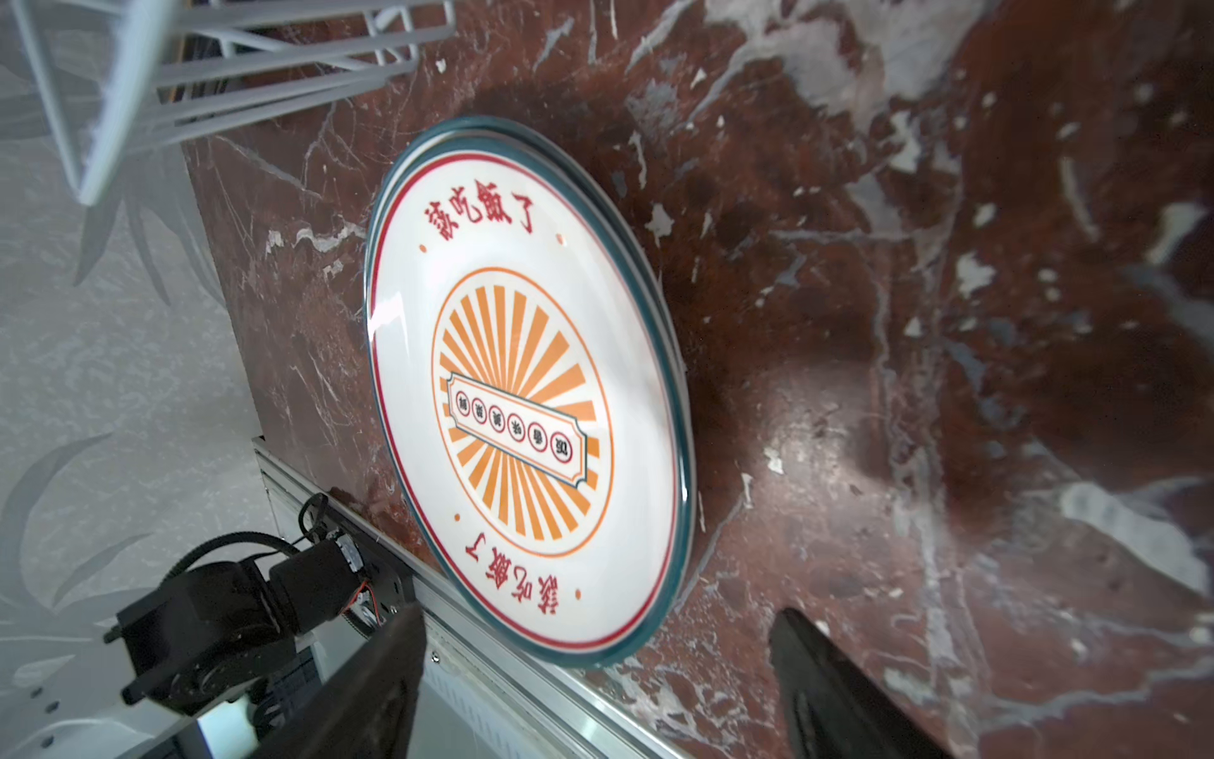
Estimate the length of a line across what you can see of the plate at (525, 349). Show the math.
Physical size ≈ 18.8 cm
Opposite edges: (463, 119), (599, 664)
Size in the image = √((599 − 463)² + (664 − 119)²) = 562 px
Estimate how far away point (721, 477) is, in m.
0.15
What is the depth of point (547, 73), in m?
0.16
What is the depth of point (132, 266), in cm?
49.6
